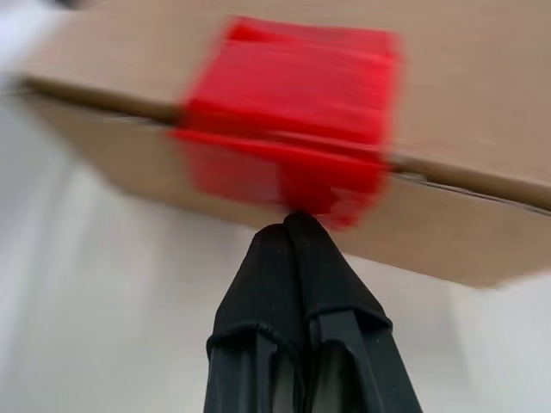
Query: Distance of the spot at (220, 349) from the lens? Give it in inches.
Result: 2.2 inches
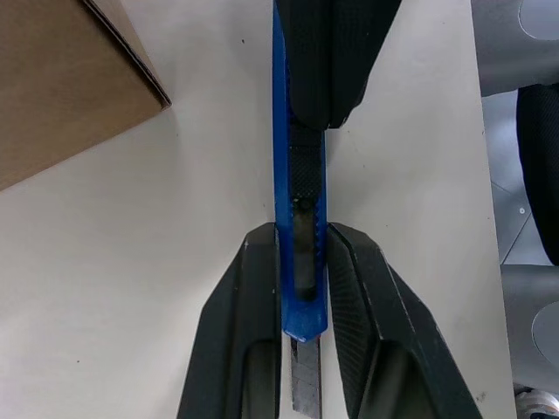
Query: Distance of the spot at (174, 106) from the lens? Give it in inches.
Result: 4.6 inches
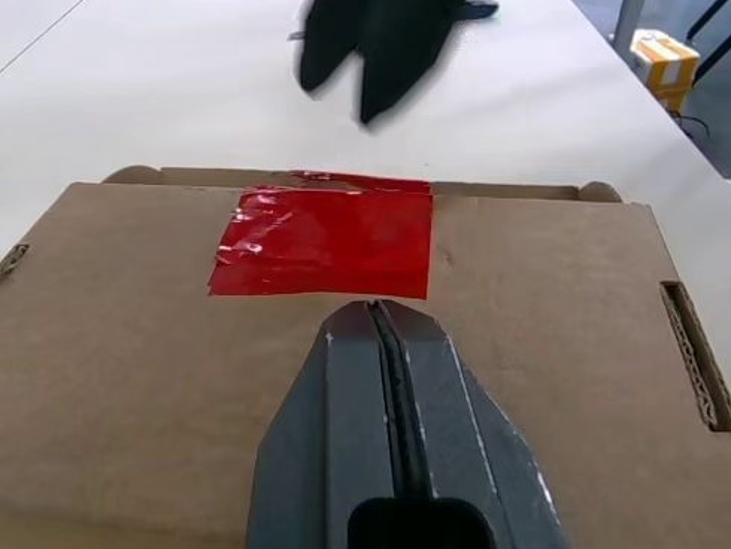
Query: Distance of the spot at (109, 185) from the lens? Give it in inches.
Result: 6.0 inches
